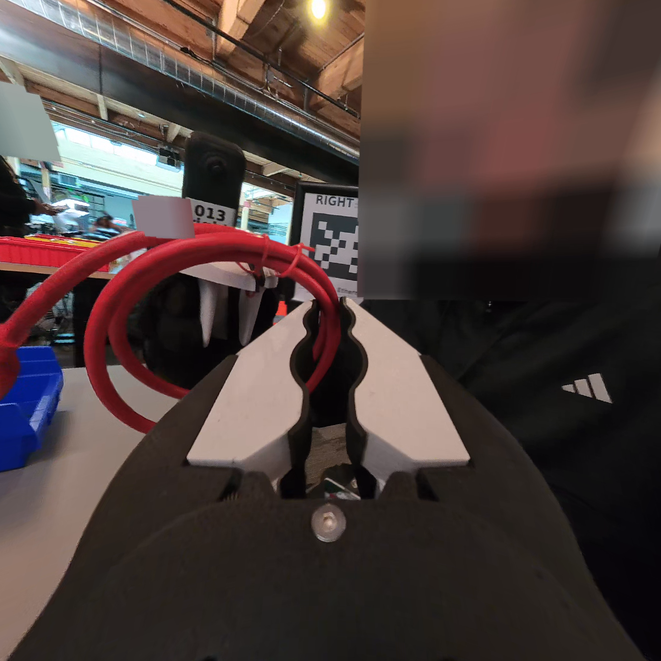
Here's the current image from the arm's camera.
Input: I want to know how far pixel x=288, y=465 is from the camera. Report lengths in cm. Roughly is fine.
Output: The camera is 7 centimetres from pixel x=288, y=465.
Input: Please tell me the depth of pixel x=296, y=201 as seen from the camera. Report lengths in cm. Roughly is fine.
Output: Estimated at 69 centimetres.
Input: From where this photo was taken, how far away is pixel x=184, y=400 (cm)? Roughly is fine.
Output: 8 centimetres, roughly.
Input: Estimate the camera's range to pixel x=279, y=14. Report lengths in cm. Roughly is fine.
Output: About 289 centimetres.
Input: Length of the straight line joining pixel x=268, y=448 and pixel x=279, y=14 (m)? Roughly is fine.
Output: My estimate is 4.38 metres.
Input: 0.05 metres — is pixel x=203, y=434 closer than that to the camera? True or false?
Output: false
